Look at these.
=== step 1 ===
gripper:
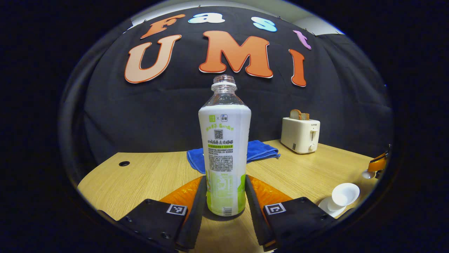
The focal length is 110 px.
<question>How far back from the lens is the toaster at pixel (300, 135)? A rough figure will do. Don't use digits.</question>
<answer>forty-one centimetres</answer>
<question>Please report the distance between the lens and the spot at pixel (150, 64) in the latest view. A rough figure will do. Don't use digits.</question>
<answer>thirty-eight centimetres</answer>
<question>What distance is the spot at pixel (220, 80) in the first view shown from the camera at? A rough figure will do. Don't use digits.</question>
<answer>eleven centimetres</answer>
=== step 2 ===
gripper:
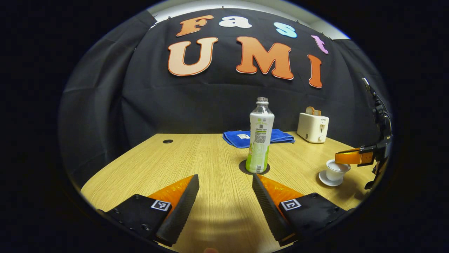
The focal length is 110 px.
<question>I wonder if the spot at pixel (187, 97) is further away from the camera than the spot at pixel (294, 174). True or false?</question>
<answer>true</answer>
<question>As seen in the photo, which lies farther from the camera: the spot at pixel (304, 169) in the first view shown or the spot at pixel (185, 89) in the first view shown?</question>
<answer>the spot at pixel (185, 89) in the first view shown</answer>
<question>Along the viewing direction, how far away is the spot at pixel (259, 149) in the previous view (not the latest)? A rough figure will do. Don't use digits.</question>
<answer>forty-four centimetres</answer>
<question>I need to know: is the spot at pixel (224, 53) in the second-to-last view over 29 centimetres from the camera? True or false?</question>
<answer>true</answer>
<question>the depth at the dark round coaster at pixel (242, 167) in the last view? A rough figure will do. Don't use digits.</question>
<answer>thirty-two centimetres</answer>
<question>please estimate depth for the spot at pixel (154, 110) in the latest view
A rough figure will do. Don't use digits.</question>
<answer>sixty-three centimetres</answer>
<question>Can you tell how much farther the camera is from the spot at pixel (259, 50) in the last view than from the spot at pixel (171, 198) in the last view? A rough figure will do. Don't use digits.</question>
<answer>forty-three centimetres</answer>
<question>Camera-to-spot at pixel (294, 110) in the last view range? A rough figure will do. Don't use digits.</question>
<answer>sixty-seven centimetres</answer>
